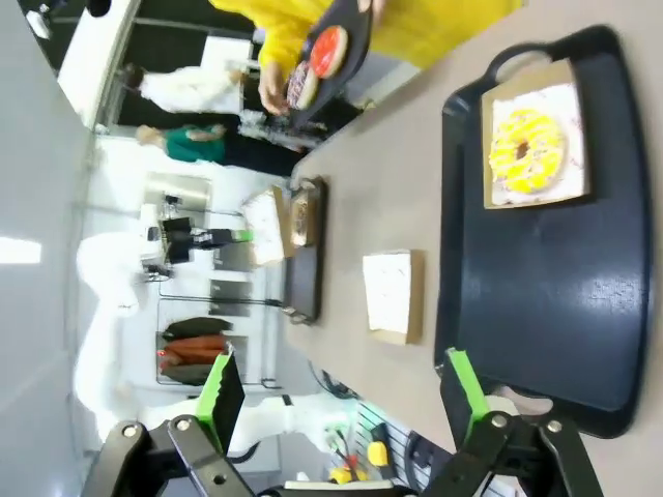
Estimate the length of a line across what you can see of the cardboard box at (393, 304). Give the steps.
Physical size: about 15.0 cm
Edge pixels: (393, 252), (393, 343)
Size in pixels = 343 - 252 = 91 px
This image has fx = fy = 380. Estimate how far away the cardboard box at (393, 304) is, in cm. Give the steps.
Depth = focal length * physical size / size in pixels = 380 * 15.0 / 91 = 62.6 cm
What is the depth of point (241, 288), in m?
4.405
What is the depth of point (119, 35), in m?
3.688
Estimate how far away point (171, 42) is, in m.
4.089
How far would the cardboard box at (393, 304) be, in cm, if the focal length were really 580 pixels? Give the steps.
Depth = focal length * physical size / size in pixels = 580 * 15.0 / 91 = 95.6 cm
